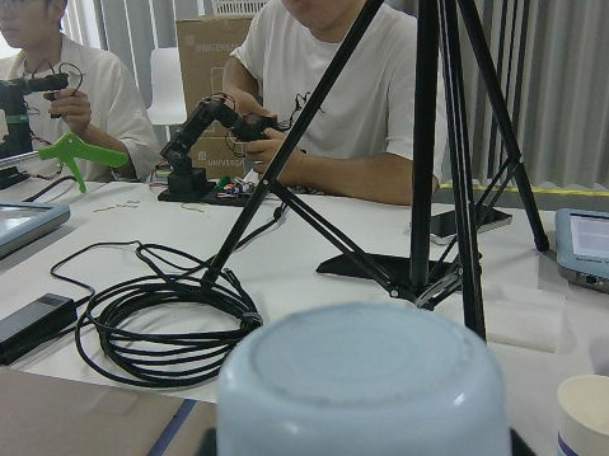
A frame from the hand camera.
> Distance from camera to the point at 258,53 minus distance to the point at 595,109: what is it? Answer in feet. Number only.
-5.2
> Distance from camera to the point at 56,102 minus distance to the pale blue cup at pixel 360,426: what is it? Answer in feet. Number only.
4.1
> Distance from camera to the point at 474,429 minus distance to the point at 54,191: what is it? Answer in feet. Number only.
-3.7
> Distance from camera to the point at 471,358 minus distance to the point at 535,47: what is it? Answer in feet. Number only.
-9.5
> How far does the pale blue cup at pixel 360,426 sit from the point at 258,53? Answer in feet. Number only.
4.7
